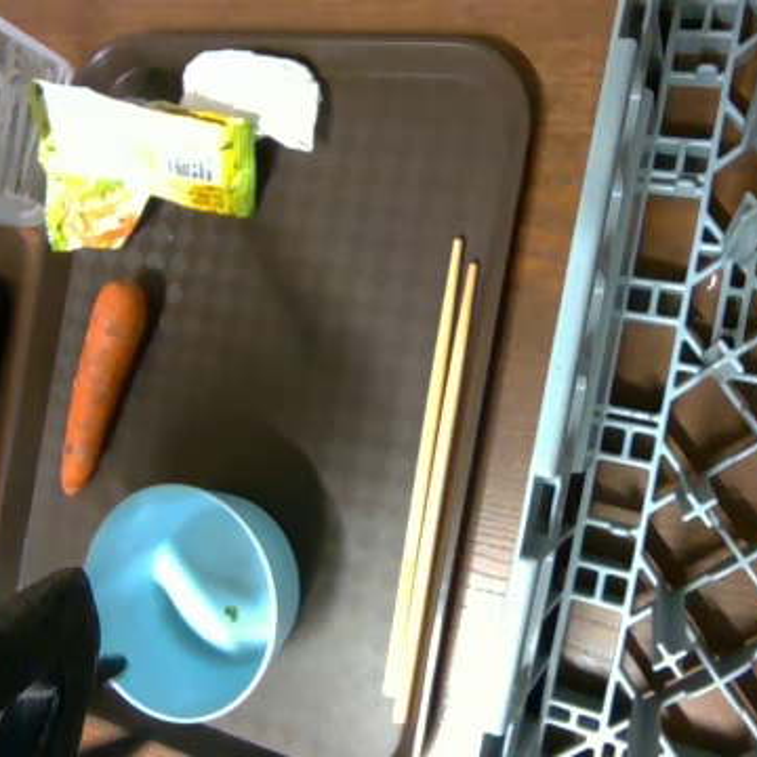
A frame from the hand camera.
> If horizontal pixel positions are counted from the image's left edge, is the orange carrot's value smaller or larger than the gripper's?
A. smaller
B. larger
A.
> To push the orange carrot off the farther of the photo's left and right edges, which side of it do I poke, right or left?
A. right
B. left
B.
